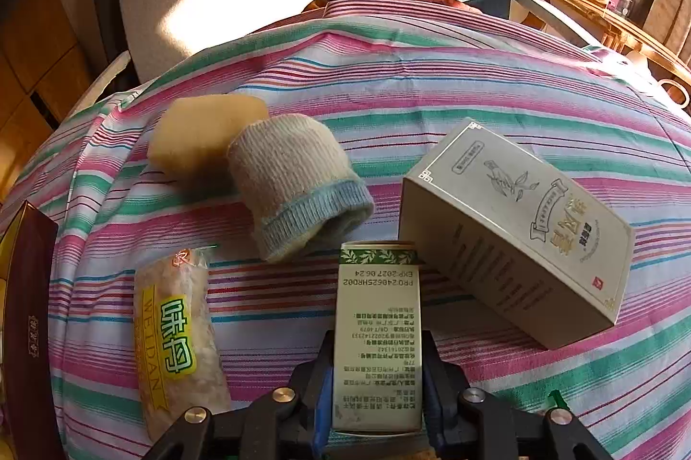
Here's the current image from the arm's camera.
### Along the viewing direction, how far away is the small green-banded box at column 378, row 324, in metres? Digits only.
0.100

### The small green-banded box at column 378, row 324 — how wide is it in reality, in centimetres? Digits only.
2.9

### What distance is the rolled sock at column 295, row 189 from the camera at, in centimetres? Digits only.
11.6

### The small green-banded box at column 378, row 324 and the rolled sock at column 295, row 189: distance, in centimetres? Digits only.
6.4

